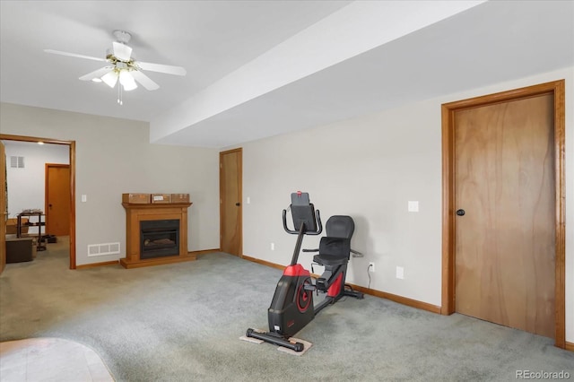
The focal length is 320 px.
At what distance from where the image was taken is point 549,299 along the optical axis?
2.67 metres

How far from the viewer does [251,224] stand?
5738 millimetres

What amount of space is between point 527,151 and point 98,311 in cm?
438

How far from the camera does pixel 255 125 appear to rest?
4418 millimetres

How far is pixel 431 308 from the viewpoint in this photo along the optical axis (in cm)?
324

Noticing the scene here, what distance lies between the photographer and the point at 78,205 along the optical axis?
521cm

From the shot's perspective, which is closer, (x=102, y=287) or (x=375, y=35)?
(x=375, y=35)

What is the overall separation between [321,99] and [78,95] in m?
3.27

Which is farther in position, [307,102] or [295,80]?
[307,102]

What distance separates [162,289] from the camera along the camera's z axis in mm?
4074

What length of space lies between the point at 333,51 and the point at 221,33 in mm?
965

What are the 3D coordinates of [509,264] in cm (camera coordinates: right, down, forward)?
(202, 66, 290)

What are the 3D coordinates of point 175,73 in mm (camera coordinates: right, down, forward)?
(-934, -986, 2680)

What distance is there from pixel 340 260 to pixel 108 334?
7.40 ft

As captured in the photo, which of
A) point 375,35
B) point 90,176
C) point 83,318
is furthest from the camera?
point 90,176

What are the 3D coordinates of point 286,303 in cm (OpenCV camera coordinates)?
(0, 90, 256)

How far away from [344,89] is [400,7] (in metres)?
1.01

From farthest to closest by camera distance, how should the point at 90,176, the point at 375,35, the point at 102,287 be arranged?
1. the point at 90,176
2. the point at 102,287
3. the point at 375,35

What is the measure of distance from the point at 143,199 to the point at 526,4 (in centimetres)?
533

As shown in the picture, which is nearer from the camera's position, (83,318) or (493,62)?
(493,62)

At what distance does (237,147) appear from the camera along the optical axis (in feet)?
20.2

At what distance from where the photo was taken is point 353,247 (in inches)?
156

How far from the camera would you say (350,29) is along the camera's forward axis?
221cm
